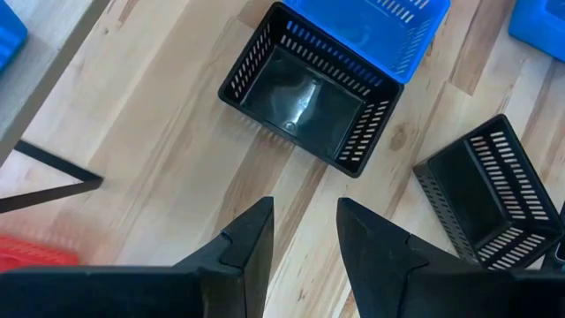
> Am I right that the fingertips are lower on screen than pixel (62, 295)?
no
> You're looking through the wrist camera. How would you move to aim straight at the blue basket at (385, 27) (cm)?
11.3 centimeters right, 9.1 centimeters up
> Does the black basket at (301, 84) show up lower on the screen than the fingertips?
no
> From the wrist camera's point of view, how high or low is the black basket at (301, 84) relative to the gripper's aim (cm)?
2.6 centimeters up
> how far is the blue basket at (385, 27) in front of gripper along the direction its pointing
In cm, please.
29.1 centimeters
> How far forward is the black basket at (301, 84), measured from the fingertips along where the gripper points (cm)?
24.5 centimeters
